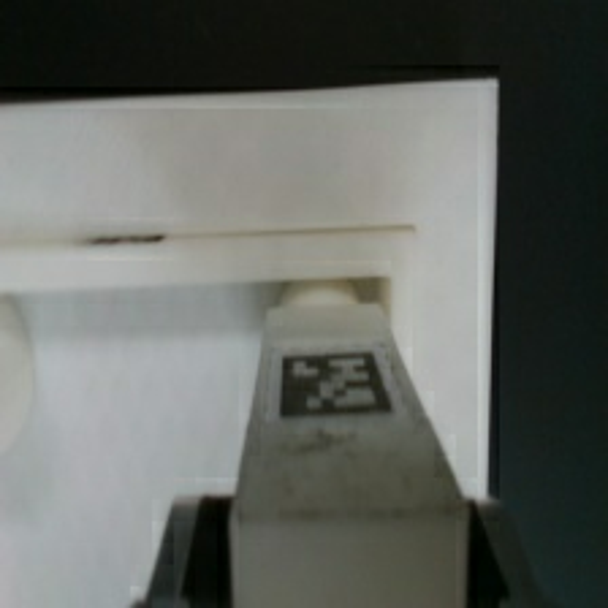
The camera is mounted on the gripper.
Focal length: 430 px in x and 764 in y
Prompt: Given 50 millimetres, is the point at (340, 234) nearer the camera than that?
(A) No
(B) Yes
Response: (A) No

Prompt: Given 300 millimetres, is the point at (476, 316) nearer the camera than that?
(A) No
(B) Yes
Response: (B) Yes

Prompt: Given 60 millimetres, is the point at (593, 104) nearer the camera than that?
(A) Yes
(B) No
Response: (B) No

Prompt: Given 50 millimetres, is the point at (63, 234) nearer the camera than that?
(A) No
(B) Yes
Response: (A) No

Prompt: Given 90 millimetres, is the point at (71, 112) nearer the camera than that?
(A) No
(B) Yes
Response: (A) No

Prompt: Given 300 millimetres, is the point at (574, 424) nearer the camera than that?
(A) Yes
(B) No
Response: (A) Yes

